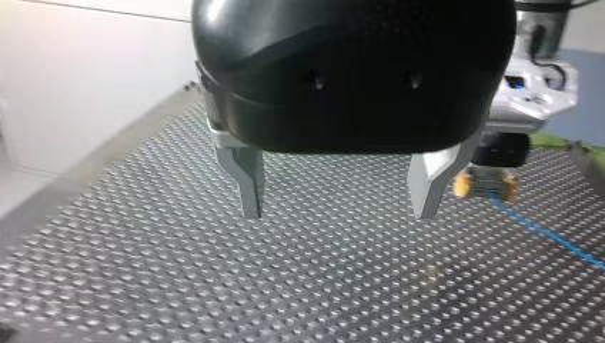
In this picture, how far from the camera is the surface at [161, 63]? In centimetres, please.
=> The depth is 143 cm.
Tell me the distance between the camera and the surface at [94, 327]. In centimetres, please.
=> The camera is 39 cm from the surface at [94, 327].
Find the depth of the surface at [84, 75]. In centimetres, please.
=> I'd say 149 cm.
What's the camera depth reading for the surface at [6, 303]? In centimetres, please.
=> Roughly 40 cm from the viewpoint.
What's the distance from my viewpoint to the surface at [7, 213]? In centimetres, please.
=> Around 51 cm.
Distance of the surface at [207, 210] from camera < 33 cm? Return a boolean.
=> False
Where along the depth axis is the surface at [74, 217], counting from the camera? In centimetres, please.
=> Looks like 51 cm.
